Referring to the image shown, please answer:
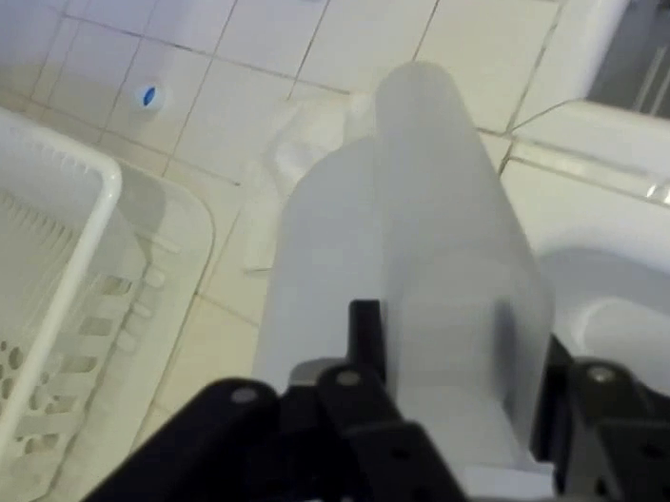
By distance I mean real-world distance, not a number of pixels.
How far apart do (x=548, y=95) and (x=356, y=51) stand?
18.1cm

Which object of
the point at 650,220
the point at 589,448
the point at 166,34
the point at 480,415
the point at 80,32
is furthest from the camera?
the point at 80,32

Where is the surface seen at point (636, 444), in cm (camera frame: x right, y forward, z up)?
(4.3, 10.0, -2.8)

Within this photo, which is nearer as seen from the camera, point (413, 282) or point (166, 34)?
point (413, 282)

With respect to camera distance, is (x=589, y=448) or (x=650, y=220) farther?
(x=650, y=220)

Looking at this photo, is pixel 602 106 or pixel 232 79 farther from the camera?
pixel 232 79

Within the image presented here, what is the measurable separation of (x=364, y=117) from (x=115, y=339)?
0.326 metres

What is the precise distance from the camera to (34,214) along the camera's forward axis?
2.485ft

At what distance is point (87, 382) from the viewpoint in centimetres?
67.0

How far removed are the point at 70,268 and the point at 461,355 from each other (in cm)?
47.1

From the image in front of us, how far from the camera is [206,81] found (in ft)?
2.341

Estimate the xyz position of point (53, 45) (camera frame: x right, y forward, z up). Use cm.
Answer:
(-34.7, 85.7, 25.4)

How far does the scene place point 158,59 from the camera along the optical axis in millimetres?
756

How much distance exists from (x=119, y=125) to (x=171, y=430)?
709 mm

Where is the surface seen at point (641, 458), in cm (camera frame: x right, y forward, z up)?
(4.2, 9.7, -2.9)

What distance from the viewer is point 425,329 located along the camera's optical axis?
15.5 cm

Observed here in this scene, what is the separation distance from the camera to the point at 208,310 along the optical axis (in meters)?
0.654

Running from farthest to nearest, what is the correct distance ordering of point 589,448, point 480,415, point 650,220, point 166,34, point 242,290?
1. point 166,34
2. point 242,290
3. point 650,220
4. point 480,415
5. point 589,448

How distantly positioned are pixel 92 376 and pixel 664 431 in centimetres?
65.0

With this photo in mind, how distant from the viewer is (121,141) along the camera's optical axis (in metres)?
0.758

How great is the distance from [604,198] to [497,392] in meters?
0.391

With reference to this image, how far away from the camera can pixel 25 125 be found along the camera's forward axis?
628 mm

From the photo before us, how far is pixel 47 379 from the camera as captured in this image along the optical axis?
59.2 centimetres
